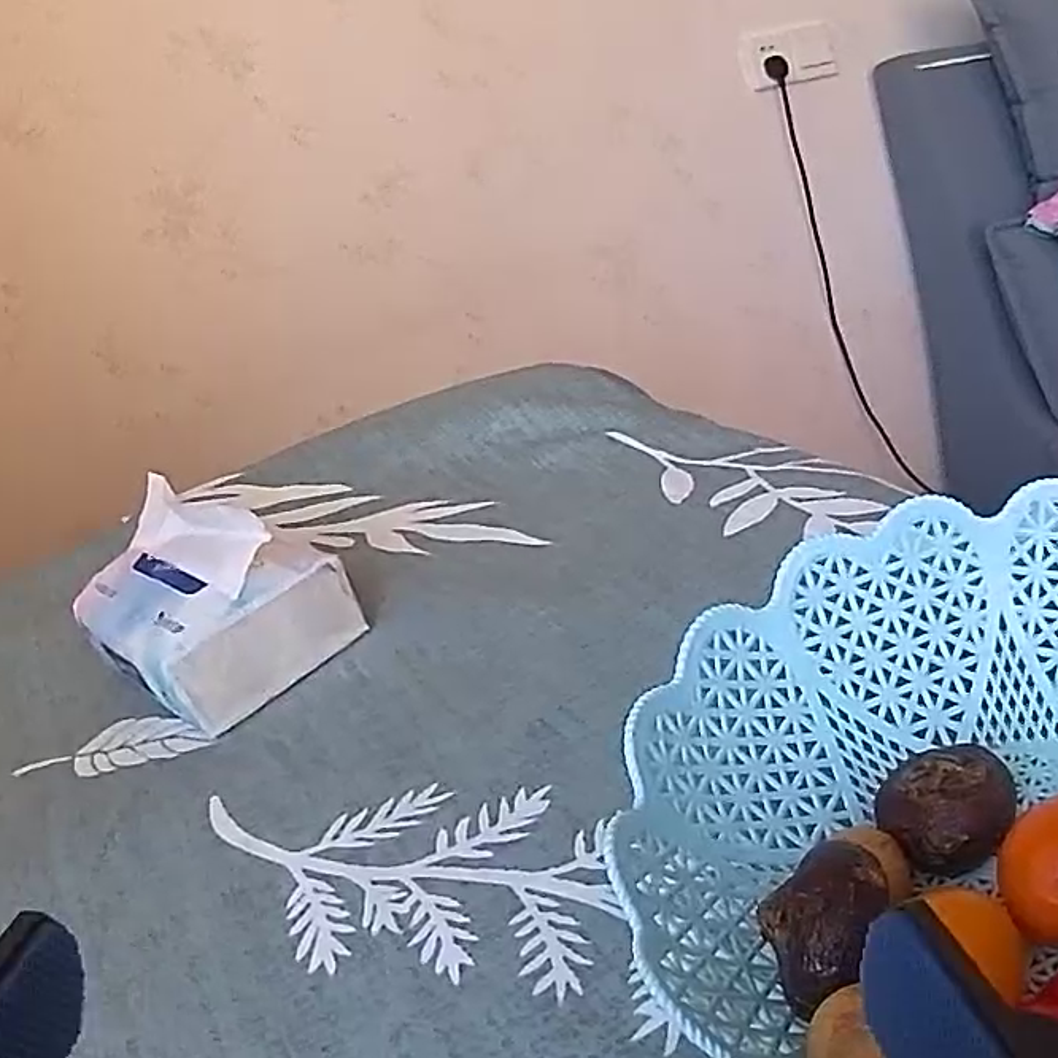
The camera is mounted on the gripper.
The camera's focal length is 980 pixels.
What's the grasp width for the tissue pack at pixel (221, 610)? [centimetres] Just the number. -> 9
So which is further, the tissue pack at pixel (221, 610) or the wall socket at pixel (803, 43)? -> wall socket
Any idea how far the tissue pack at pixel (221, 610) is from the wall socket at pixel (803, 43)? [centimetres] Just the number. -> 137
